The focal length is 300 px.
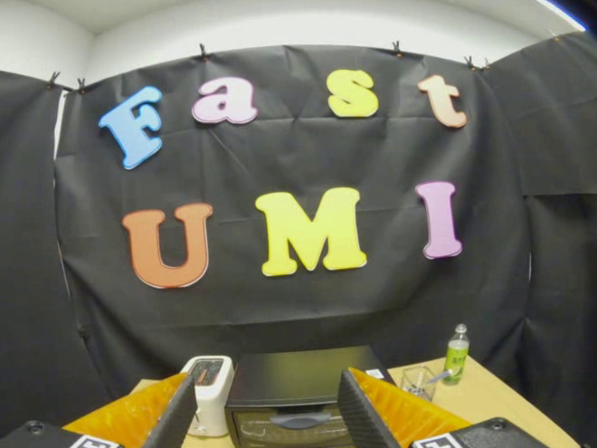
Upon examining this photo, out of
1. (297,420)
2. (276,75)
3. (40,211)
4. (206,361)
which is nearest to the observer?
(297,420)

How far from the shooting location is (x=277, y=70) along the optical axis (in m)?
1.018

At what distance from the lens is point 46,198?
0.810 m

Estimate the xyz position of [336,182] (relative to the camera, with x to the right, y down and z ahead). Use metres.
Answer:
(0.129, -0.166, 1.006)

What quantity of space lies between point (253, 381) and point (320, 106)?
1.019 m

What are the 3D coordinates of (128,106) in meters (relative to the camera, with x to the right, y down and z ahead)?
(-0.633, -0.565, 0.944)

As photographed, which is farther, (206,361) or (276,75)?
(276,75)

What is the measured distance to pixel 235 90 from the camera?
39.18 inches

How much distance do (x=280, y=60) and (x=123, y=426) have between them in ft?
4.186

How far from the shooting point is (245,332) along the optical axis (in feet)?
2.880

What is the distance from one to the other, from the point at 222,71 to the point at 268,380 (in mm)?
1183

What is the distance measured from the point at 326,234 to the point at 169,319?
616mm

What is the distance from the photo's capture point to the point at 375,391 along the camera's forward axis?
0.361ft

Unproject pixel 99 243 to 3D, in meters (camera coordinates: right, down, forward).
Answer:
(-0.693, 0.049, 0.870)

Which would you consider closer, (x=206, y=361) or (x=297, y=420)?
(x=297, y=420)

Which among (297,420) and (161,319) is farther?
(161,319)

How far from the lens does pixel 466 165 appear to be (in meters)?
1.004

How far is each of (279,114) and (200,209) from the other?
0.480 meters

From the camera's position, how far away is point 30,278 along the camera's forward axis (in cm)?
67.0

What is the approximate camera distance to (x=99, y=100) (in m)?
0.938

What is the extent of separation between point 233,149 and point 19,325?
3.282 ft

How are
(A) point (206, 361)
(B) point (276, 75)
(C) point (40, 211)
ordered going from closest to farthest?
(A) point (206, 361) → (C) point (40, 211) → (B) point (276, 75)

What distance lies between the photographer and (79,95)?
0.920 meters
